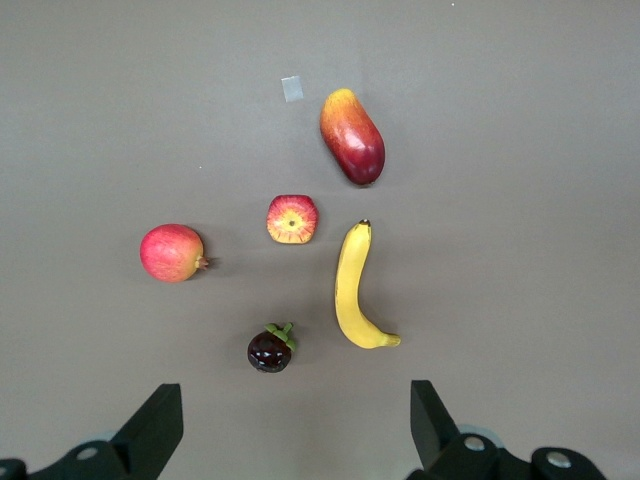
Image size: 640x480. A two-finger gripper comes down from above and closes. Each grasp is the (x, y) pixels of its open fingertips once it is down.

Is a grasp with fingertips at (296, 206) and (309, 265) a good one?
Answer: No

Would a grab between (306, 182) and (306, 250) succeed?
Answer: Yes

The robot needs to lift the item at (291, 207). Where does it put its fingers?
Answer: [[262, 215], [324, 218]]

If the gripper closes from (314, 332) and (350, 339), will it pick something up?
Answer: No

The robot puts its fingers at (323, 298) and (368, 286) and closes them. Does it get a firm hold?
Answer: Yes

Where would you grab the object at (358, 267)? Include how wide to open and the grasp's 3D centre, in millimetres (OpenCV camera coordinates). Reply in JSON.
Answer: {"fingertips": [[326, 297], [364, 287]], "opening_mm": 56, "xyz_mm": [32, 69, 553]}

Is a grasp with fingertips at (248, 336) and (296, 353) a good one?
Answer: Yes

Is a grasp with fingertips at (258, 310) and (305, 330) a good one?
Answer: No

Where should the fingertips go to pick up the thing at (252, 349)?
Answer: [[243, 338], [300, 353]]

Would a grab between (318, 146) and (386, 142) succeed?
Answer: Yes

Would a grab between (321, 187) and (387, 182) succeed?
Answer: No

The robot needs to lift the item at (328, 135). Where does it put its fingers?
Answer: [[324, 156], [380, 120]]

